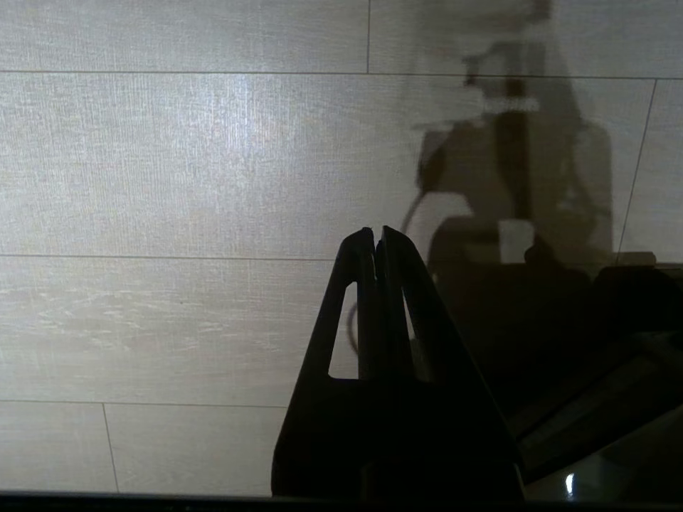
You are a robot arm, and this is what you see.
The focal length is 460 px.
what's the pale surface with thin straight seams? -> wood-look plank floor
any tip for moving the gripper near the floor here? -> go slow, don't scrape the planks
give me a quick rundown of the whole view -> A dark two-fingered gripper points out over a pale wood-look plank floor, with its fingertips close together. A big shadow of what looks like the robot falls across the right side, and the lower right is very dark. The left side of the floor is clear.
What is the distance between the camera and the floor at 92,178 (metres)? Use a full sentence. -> The camera depth at the floor at 92,178 is 0.494 m.
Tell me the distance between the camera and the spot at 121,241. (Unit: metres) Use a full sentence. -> The distance from the camera to the spot at 121,241 is 0.515 m.
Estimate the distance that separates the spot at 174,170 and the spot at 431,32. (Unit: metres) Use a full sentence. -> The spot at 431,32 lies at a distance from the spot at 174,170 of about 0.294 m.
